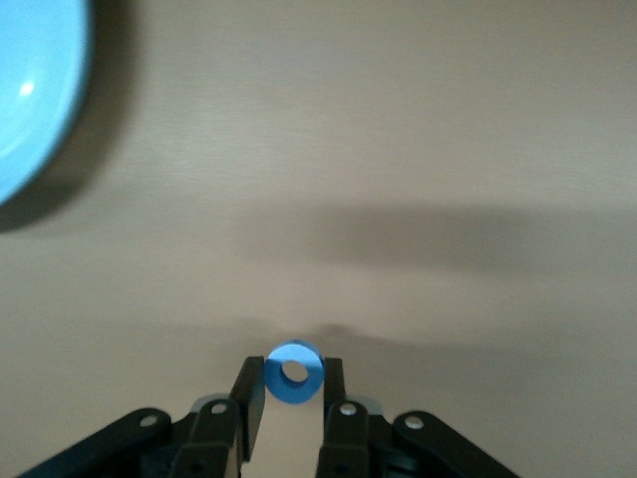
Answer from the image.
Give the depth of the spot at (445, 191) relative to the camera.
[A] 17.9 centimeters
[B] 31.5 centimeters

[A]

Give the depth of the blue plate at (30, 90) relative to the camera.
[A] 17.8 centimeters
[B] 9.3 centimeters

[A]

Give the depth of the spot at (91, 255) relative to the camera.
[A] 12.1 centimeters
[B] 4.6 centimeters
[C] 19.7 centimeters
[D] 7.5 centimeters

[C]

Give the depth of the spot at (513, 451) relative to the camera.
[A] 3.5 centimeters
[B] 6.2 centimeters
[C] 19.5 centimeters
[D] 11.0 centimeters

[C]

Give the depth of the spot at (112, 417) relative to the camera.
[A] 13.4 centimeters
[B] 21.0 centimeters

[B]

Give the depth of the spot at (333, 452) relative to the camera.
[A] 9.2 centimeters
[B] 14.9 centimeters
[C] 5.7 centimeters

[A]

